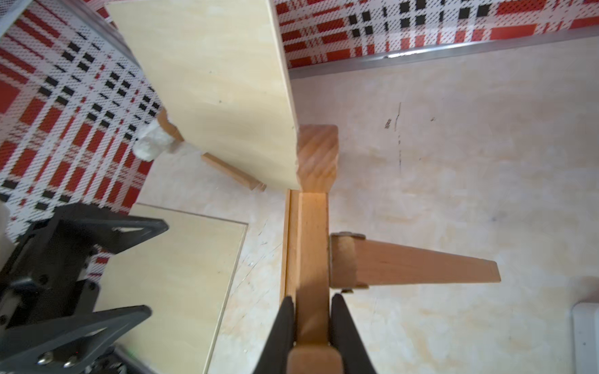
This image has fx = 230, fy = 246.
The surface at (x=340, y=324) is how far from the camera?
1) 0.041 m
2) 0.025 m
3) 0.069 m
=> 3) 0.069 m
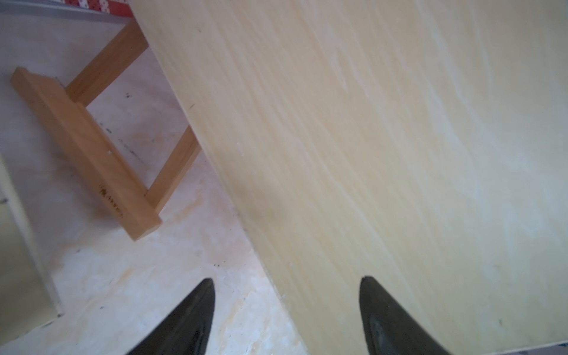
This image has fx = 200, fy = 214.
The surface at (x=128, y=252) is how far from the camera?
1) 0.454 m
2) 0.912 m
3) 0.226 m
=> 3) 0.226 m
